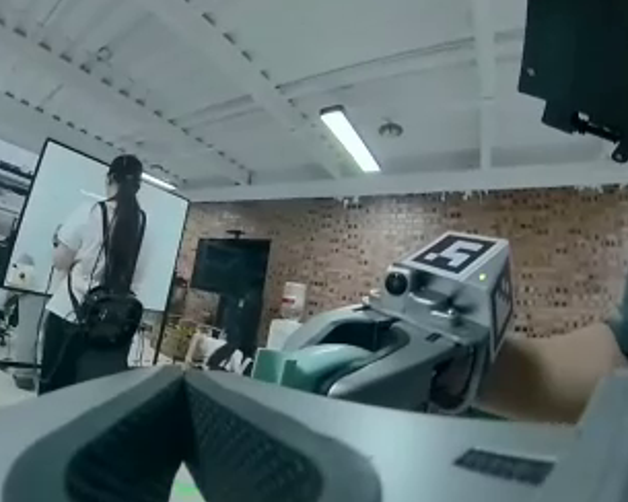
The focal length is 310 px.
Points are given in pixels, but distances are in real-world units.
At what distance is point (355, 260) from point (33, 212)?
4.618 m

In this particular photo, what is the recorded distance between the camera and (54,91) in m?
3.353

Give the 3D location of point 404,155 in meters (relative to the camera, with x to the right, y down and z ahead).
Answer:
(1.562, -1.531, 5.307)

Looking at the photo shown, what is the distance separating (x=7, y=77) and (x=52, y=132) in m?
1.632

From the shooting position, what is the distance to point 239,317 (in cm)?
517.2

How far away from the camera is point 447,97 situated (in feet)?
12.175

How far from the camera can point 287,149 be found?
17.692 feet

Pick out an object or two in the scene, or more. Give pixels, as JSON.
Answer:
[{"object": "dustpan", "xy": [318, 354]}]

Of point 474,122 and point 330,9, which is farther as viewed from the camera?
point 474,122

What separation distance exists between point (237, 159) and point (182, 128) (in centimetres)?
144.2

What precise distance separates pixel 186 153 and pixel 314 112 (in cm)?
268.8

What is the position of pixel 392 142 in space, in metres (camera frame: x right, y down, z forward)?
(1.287, -1.636, 4.949)

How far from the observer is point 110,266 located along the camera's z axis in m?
1.462

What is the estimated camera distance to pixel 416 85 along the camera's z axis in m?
3.528

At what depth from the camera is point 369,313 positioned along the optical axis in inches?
12.92

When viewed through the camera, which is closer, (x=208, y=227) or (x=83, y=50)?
(x=83, y=50)

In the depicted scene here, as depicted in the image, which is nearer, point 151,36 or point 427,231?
point 151,36

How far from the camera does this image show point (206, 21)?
2.400 m
